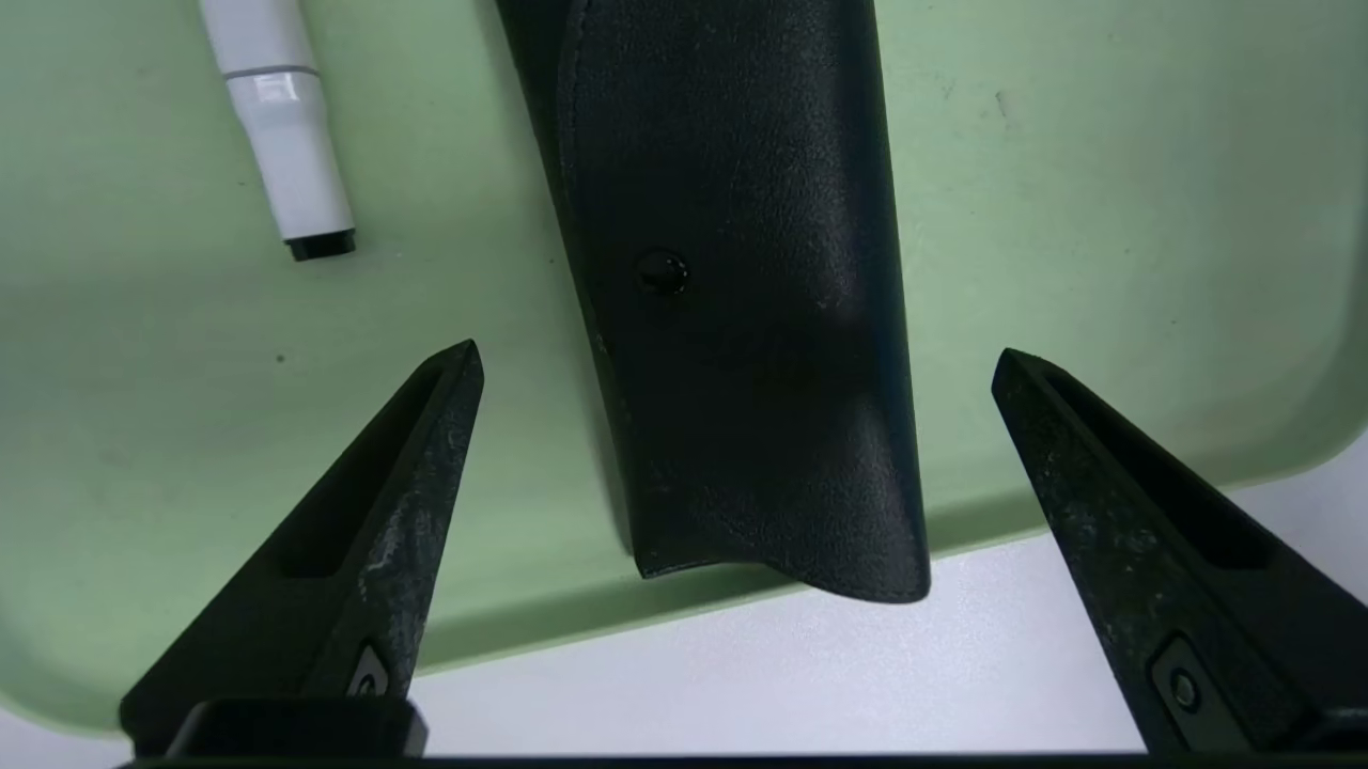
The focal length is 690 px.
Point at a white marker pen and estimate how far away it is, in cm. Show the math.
Pixel: (283, 138)
Opposite edges: (246, 133), (326, 112)
Apparent span = √((326 - 246)² + (133 - 112)²) = 83 px
Actual span ≈ 1.6 cm
Distance from the camera = focal length × actual span / apparent span = 690 × 1.6 / 83 = 13.3 cm
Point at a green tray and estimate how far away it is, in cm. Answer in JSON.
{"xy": [1122, 215], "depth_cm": 18.0}
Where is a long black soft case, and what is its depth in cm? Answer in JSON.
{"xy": [736, 298], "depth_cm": 13.7}
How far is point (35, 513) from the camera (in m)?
0.165
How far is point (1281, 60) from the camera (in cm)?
17.4
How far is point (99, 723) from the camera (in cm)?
18.0
